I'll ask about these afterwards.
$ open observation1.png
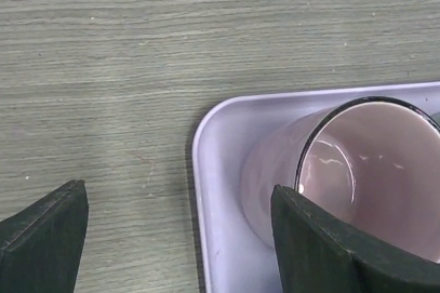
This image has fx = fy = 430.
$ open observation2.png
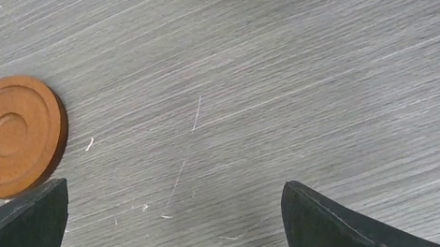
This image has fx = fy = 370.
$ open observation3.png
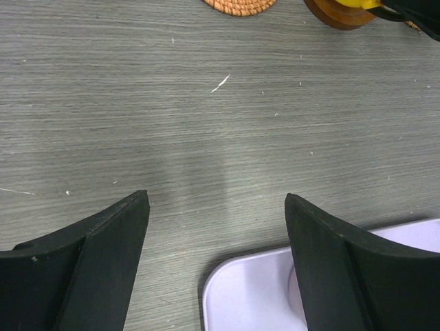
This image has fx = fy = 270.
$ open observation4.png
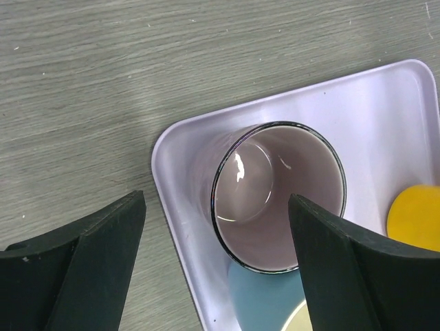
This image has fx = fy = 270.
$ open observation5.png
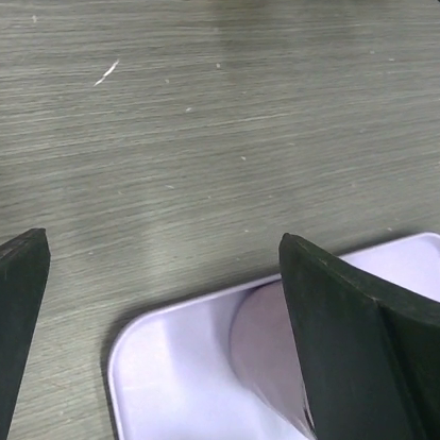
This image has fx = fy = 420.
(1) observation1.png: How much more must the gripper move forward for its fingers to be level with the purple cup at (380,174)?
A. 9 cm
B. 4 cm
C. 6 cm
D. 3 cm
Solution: C
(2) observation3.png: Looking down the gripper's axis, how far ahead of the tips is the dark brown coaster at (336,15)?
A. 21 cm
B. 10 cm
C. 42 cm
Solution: A
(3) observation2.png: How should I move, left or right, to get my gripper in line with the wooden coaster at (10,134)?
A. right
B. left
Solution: B
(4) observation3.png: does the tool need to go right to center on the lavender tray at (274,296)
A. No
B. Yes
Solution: B
